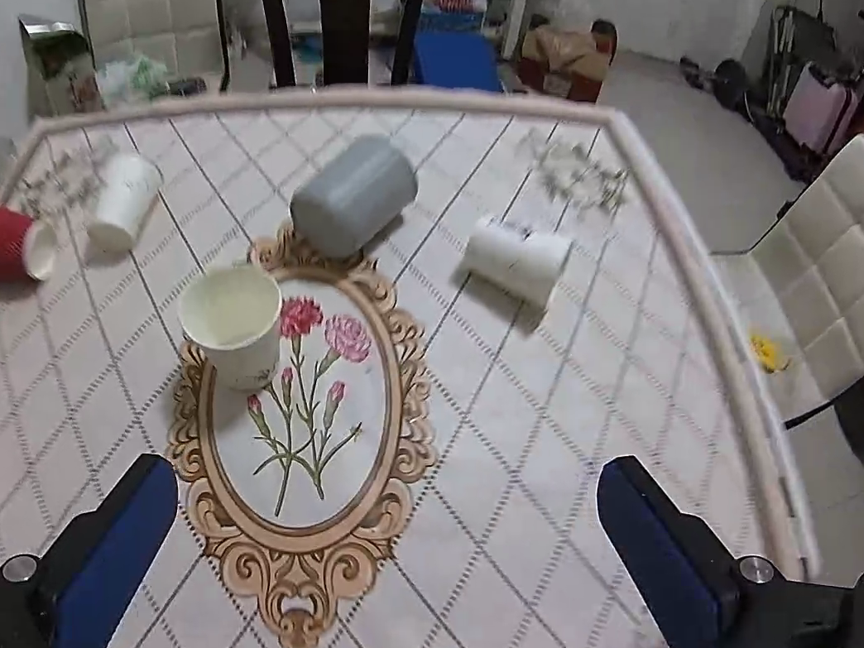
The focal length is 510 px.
If the image were flipped horizontally, which would be further left, the white cup at (122, 204) or the grey cup at (354, 195)?
(1) the grey cup (2) the white cup
-> (1) the grey cup
Would light from a torch held at the grey cup at (354, 195) have to travel left or right across the picture to reach the white cup at (122, 204)?
(1) left (2) right
-> (1) left
Which half of the frame is the worse place to drop a tool that must not touch the cream paper cup at (232, 328), right or left?
(1) right (2) left
-> (2) left
If every pixel's x were replaced by width minus x, which side would the cream paper cup at (232, 328) land on, right or left?
(1) left (2) right
-> (2) right
